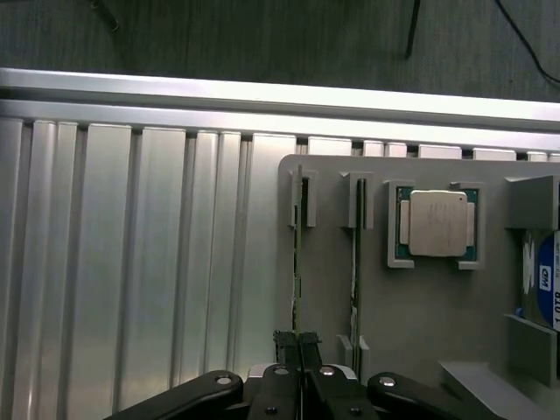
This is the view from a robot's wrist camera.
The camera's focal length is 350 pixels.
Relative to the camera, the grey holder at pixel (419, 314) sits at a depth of nine inches.
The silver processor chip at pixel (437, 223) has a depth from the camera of nine inches.
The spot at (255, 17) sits forty-three inches from the camera.
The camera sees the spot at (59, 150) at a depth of ten inches.
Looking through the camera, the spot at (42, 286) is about ten inches away.
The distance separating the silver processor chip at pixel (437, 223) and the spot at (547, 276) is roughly three inches.
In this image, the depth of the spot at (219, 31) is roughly forty-three inches.
